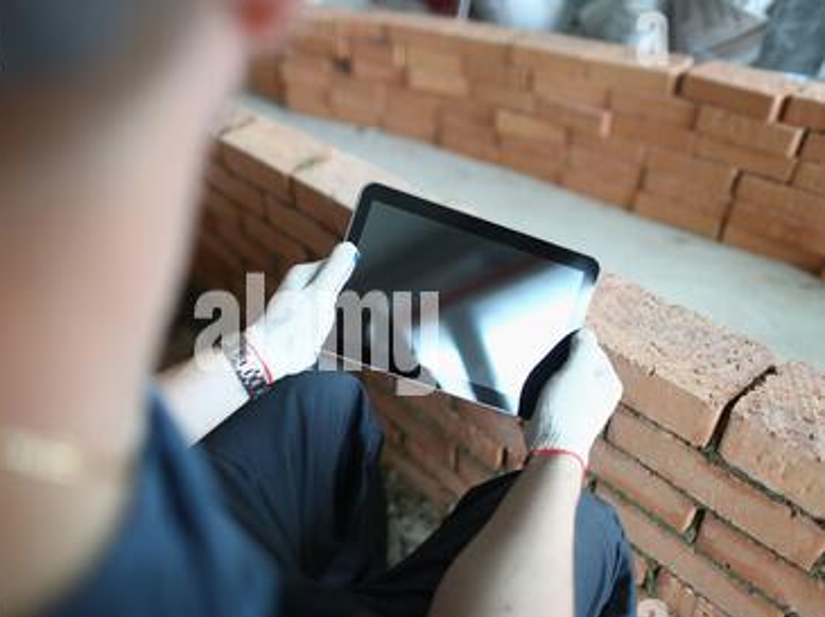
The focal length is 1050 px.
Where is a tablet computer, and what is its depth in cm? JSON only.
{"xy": [457, 301], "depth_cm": 106.2}
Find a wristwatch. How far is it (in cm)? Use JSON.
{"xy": [249, 367], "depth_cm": 107.6}
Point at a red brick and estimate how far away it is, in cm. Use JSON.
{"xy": [695, 570], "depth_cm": 109.7}
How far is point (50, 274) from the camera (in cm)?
56.3
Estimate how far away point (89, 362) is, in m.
0.589
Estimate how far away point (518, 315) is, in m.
1.029
